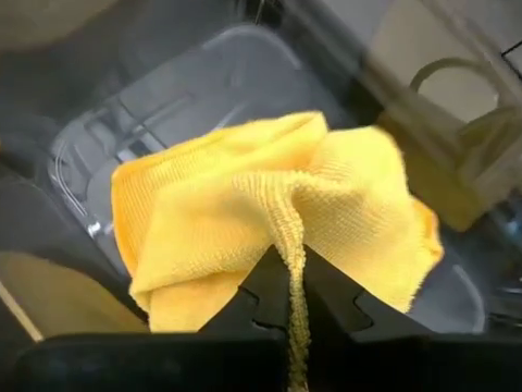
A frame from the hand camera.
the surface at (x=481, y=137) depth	20.9 centimetres
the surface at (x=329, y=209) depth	11.8 centimetres
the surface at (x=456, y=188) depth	20.5 centimetres
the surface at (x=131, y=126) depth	18.2 centimetres
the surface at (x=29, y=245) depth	16.5 centimetres
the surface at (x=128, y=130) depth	18.1 centimetres
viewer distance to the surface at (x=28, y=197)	16.9 centimetres
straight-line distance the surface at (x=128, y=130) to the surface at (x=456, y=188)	18.6 centimetres
